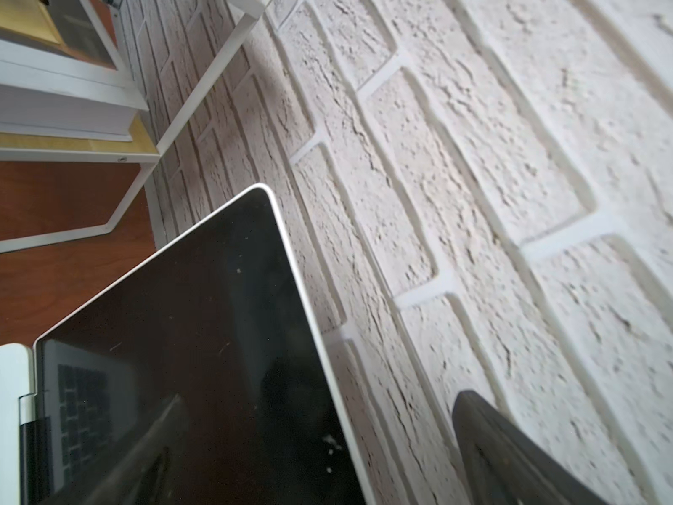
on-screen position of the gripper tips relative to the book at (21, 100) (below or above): below
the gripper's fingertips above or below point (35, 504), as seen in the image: above
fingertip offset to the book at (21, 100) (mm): left 203, up 86, forward 146
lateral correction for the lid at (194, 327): left
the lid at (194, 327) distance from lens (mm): 135
